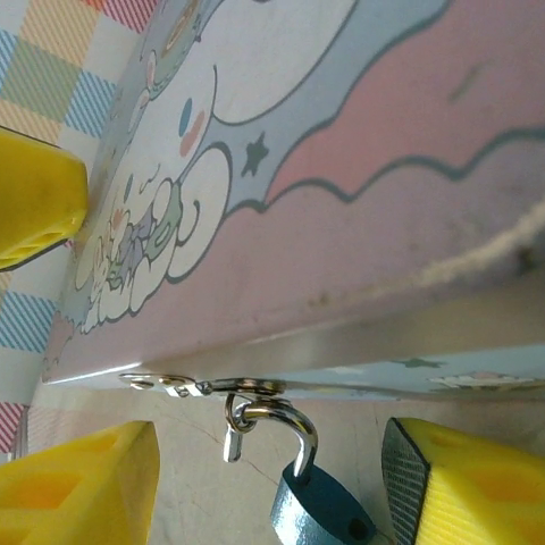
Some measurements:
Relative to the gripper, the padlock at pixel column 317, row 513 is on the right.
Measured from the camera, the padlock at pixel column 317, row 513 is 3.9 in away.
